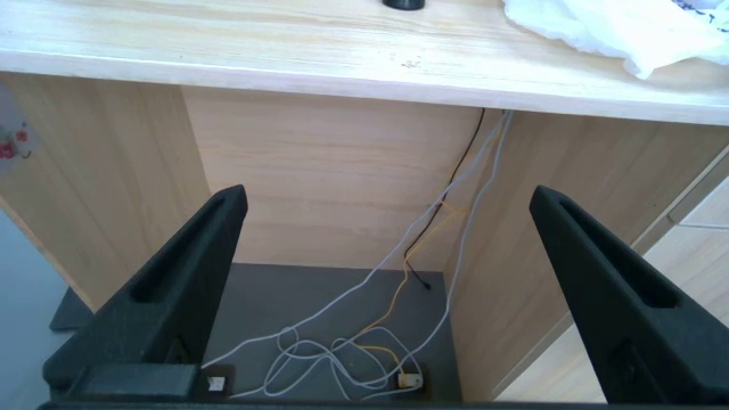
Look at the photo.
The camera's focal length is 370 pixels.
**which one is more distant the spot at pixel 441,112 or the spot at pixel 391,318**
The spot at pixel 391,318

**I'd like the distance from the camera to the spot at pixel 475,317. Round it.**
39 inches

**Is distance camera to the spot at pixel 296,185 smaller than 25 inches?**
Nope

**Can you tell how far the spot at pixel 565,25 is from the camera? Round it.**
15 inches

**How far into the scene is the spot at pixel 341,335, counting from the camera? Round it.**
45 inches

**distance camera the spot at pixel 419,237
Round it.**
46 inches

